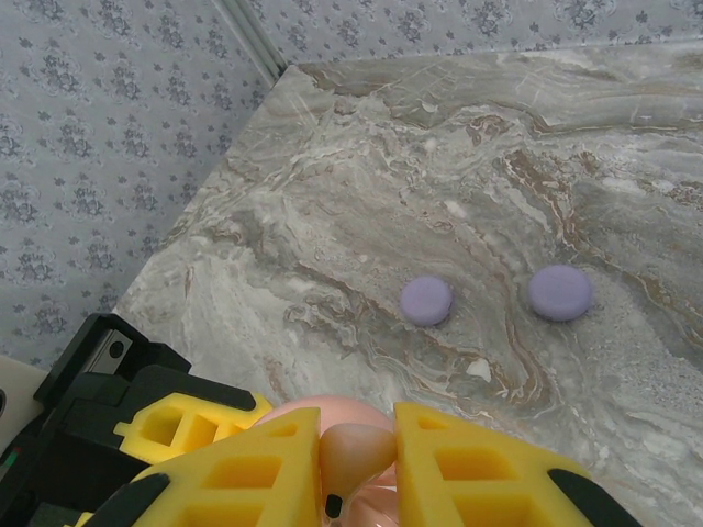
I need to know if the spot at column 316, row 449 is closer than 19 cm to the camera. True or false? True.
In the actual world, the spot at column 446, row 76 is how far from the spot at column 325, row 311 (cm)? Roughly 36.6 cm.
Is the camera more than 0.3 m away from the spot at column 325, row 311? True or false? True.
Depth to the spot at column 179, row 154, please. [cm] Roughly 72.1 cm.
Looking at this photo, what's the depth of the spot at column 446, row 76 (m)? Roughly 0.585 m.
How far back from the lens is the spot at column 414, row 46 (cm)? Roughly 64.3 cm.
